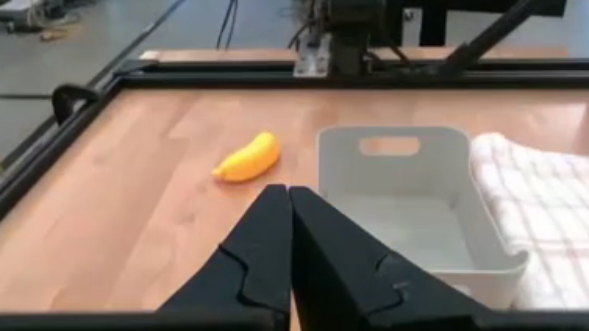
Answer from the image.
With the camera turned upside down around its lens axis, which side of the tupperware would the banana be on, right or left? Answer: Right
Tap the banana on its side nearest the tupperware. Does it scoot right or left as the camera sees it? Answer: Left
